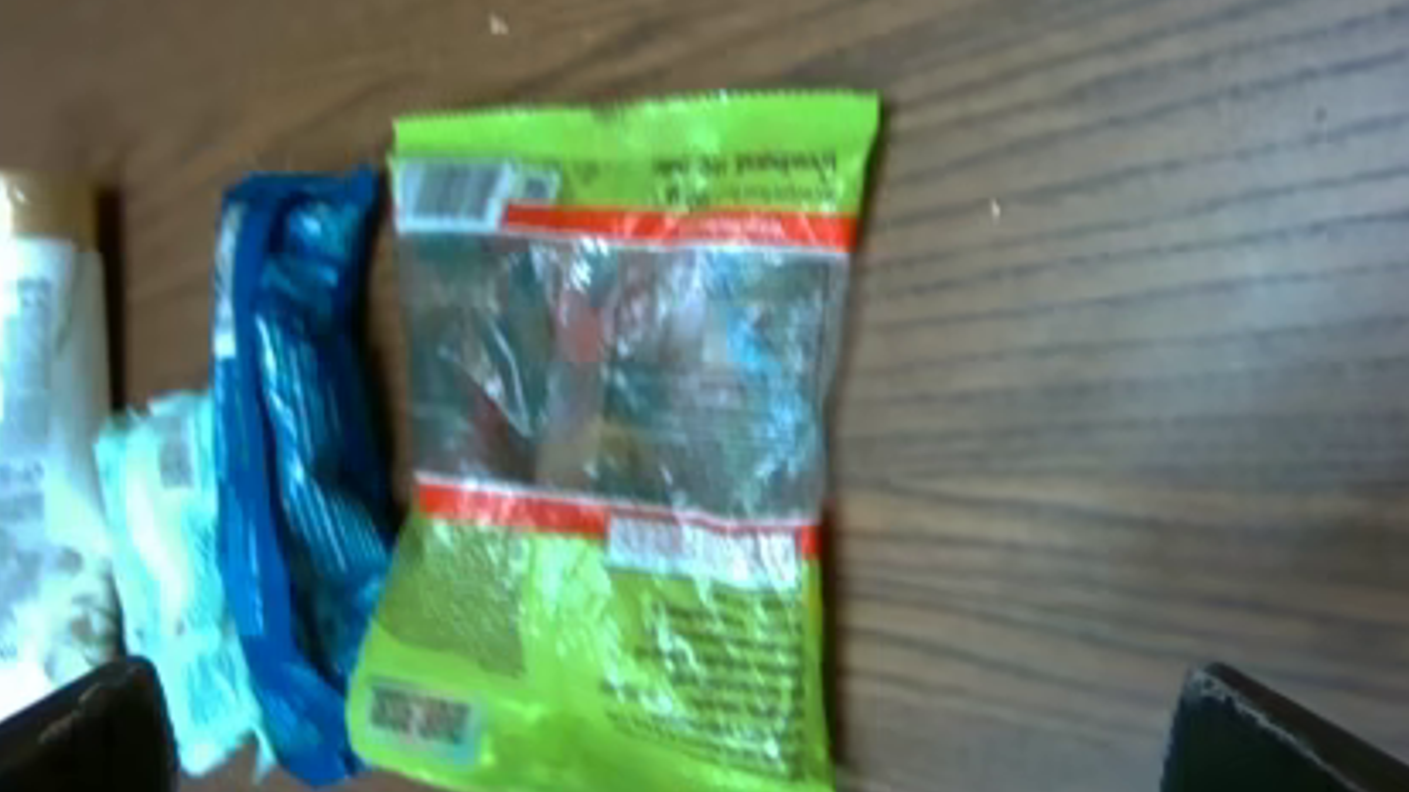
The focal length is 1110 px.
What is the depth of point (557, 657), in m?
0.27
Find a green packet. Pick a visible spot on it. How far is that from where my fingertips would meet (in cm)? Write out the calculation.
Where the fingertips would meet: at (659, 723), depth ~ 9.5 cm
Green packet: at (591, 660), depth ~ 26.6 cm
Ahead = object depth - fingertip depth = 26.6 - 9.5 = 17.1 cm
Right of the fingertips ~ -1.7 cm
Down from the fingertips ~ 4.8 cm
Total distance = sqrt(ahead**2 + right**2 + down**2) = sqrt(17.1**2 + (-1.7)**2 + 4.8**2) = 17.8 cm
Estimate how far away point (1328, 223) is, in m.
0.21
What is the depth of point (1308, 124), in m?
0.21
